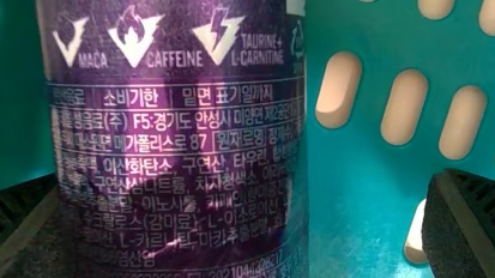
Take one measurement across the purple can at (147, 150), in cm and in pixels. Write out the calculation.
Actual size ≈ 5.0 cm
Edges: (55, 151), (304, 149)
Size in pixels = √((304 - 55)² + (151 - 149)²) = 249 px
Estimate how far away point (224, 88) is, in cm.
8.3
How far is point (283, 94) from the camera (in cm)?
9.1
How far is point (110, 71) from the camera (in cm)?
8.1
